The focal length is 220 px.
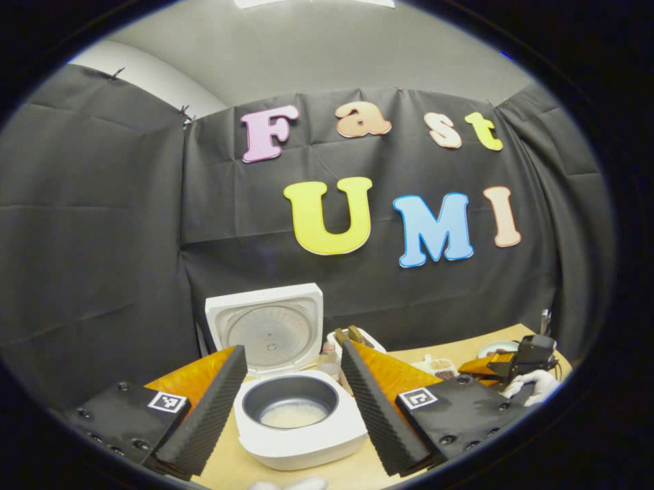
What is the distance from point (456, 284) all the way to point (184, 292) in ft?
4.009

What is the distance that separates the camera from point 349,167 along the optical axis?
87.1 cm

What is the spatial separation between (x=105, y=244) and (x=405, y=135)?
1.322 metres

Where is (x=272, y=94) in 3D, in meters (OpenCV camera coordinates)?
(-0.563, -2.129, 2.020)

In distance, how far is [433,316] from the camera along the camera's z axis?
0.853 meters

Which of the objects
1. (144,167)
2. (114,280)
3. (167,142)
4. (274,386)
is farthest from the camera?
(167,142)

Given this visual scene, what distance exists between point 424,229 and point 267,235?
0.653m

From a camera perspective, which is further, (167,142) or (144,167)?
(167,142)

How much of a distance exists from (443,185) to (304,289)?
794 mm

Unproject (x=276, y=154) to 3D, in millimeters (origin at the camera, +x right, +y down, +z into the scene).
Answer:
(-216, -471, 891)

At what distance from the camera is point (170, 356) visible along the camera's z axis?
0.621 m

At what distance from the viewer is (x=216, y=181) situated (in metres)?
0.879

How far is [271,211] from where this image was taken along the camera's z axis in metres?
0.871

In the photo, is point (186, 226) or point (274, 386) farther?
point (186, 226)

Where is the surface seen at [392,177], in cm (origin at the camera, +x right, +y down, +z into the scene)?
(28.3, -32.0, 85.4)

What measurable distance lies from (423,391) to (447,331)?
40.35 inches

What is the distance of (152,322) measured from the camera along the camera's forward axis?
59.5 cm

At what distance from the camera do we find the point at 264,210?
872 millimetres

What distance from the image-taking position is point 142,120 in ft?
1.856

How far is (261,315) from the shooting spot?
16.73 inches

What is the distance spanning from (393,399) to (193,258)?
101.3 centimetres

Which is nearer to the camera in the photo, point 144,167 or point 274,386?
point 274,386

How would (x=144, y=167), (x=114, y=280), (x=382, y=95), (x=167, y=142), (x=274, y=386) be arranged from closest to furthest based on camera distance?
(x=274, y=386) < (x=114, y=280) < (x=144, y=167) < (x=167, y=142) < (x=382, y=95)
